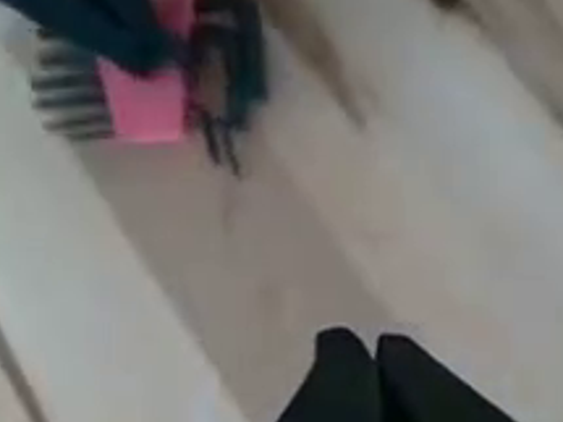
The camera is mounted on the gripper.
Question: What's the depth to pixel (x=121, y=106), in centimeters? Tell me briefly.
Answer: Pixel (x=121, y=106) has a depth from the camera of 20.3cm.

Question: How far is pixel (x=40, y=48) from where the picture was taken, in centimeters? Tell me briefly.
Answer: Along the camera's viewing axis, pixel (x=40, y=48) is 21.8cm out.

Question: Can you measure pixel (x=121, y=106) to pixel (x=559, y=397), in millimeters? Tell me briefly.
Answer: The actual distance between pixel (x=121, y=106) and pixel (x=559, y=397) is close to 117mm.

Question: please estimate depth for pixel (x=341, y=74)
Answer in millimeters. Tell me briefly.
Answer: Pixel (x=341, y=74) is at a depth of 186mm.

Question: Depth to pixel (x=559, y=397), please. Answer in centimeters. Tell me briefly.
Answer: Along the camera's viewing axis, pixel (x=559, y=397) is 16.6cm out.

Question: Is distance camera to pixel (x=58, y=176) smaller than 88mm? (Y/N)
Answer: N

